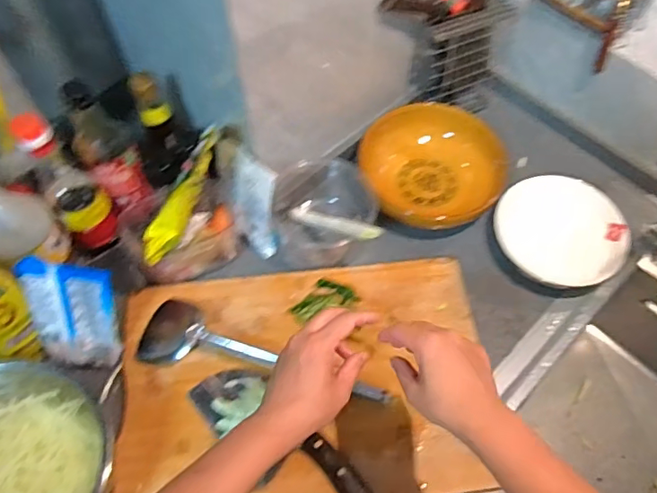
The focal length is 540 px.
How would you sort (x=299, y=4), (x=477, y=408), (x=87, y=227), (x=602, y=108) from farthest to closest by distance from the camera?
1. (x=602, y=108)
2. (x=87, y=227)
3. (x=299, y=4)
4. (x=477, y=408)

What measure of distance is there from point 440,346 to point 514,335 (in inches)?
13.09

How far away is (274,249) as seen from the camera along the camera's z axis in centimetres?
82.2

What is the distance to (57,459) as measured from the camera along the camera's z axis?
0.63m

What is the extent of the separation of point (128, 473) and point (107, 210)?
0.35 meters

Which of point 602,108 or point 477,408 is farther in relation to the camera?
point 602,108

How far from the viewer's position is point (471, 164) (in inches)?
33.65

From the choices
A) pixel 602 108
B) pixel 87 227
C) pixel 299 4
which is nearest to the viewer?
pixel 299 4

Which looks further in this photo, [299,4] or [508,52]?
[508,52]

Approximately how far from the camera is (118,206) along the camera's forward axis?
30.72 inches

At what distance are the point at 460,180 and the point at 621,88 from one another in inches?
11.22

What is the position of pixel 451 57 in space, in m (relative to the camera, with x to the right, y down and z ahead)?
(0.196, -0.294, 0.842)

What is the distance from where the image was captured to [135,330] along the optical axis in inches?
29.51

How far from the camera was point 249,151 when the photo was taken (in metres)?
0.73

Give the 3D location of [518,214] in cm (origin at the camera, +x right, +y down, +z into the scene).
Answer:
(30.1, -5.0, 82.5)

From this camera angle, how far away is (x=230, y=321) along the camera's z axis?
74.3 cm

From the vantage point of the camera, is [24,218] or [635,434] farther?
[635,434]

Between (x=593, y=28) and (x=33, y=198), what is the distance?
2.684 feet

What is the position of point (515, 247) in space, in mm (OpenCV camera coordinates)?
(295, 2, 819)

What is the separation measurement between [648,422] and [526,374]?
0.37 m

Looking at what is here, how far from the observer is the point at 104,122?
73.0 cm

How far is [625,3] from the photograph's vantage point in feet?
2.53

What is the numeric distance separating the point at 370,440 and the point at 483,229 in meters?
0.38
